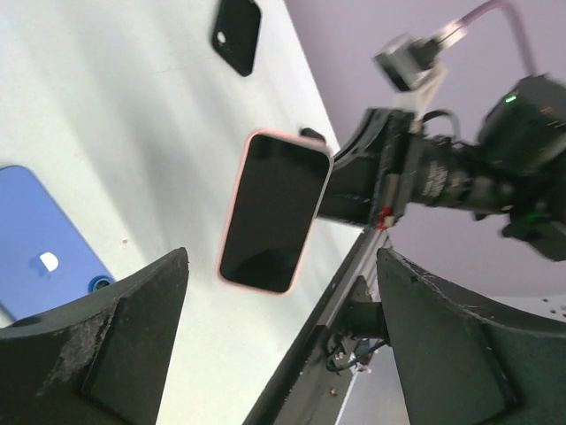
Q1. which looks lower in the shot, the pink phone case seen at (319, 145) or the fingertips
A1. the fingertips

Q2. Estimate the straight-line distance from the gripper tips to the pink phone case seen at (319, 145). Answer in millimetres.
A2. 153

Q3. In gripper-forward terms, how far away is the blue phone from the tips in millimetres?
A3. 54

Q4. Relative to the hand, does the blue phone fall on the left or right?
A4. left

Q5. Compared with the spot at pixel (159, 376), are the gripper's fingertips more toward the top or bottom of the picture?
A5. top

